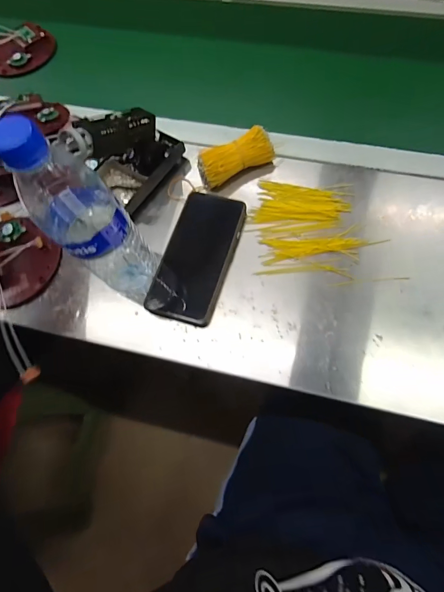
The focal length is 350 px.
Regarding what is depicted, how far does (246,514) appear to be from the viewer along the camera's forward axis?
0.487 metres

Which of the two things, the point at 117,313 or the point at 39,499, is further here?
the point at 39,499

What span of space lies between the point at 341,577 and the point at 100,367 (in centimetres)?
80.9

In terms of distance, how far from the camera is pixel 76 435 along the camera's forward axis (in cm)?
97.7

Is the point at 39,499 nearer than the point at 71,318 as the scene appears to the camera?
No

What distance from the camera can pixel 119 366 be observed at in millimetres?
1026

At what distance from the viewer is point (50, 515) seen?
0.925 metres

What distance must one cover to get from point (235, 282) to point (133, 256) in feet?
0.430

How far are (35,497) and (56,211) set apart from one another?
851 mm

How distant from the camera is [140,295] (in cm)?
41.9

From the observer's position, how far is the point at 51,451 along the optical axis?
947mm

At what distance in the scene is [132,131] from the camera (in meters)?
0.419

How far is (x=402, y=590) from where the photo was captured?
338mm

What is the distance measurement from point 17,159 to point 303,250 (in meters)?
0.296

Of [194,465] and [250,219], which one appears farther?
[194,465]

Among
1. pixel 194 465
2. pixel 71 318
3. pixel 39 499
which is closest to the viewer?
pixel 71 318

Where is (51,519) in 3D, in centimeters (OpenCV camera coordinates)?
(-40.4, 53.4, 92.2)

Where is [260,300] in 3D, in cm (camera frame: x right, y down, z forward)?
(4.7, 0.5, 40.6)

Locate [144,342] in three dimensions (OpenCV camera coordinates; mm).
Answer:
(-85, 50, 406)

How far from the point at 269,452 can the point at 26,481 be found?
69.2 centimetres

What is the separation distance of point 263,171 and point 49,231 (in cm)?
29.3

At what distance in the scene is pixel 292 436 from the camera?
1.683 feet

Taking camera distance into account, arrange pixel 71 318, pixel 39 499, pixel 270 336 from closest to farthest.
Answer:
pixel 270 336, pixel 71 318, pixel 39 499
